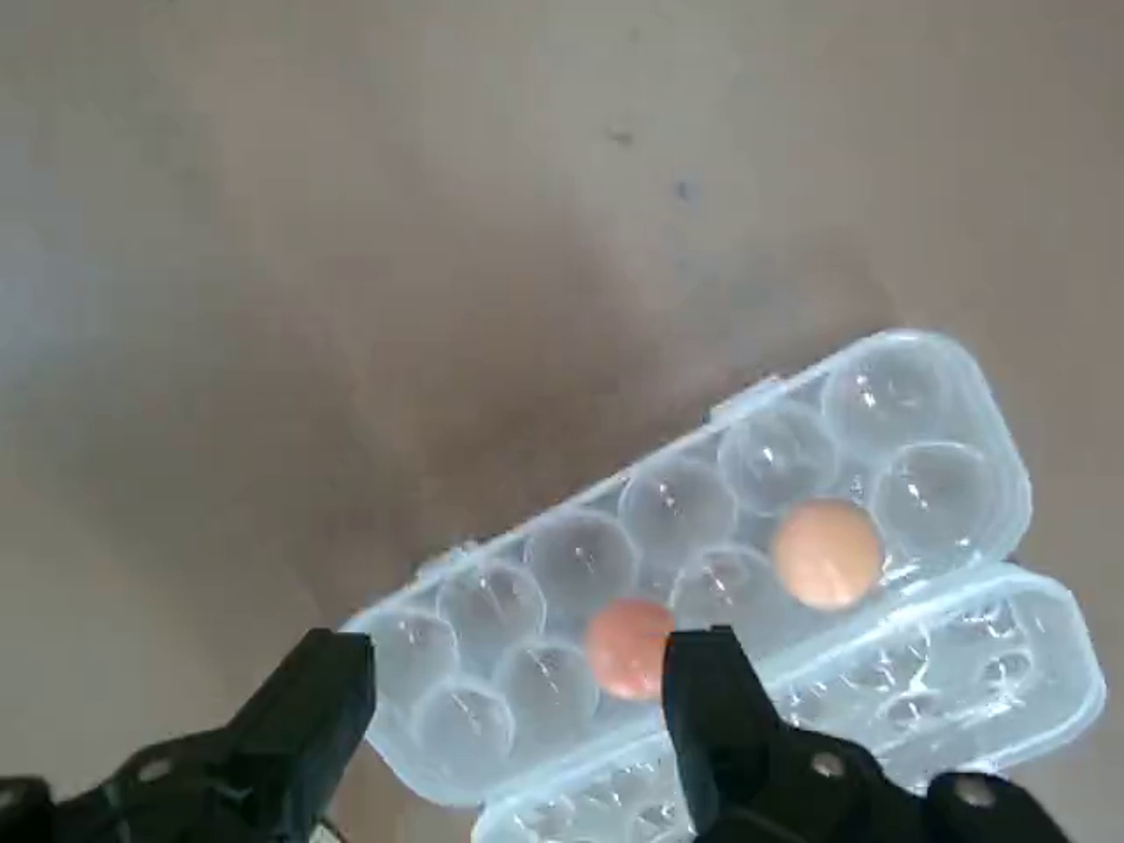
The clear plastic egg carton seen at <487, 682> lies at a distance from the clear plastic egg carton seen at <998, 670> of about 10 in.
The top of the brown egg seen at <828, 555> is 2 in above the table.
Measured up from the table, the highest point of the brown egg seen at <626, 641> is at 2 in.
